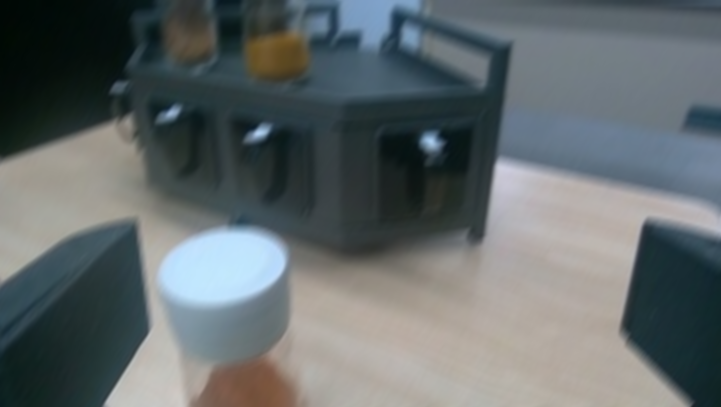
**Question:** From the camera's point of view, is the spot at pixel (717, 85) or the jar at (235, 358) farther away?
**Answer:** the spot at pixel (717, 85)

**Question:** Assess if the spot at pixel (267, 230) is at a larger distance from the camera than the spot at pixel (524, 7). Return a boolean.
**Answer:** false

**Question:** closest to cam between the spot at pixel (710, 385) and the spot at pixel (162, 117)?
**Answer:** the spot at pixel (710, 385)

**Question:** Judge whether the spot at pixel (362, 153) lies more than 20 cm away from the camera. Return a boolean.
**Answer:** true

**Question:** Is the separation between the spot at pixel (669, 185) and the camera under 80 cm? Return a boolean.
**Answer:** false

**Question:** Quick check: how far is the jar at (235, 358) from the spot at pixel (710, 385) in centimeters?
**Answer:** around 20.0 cm

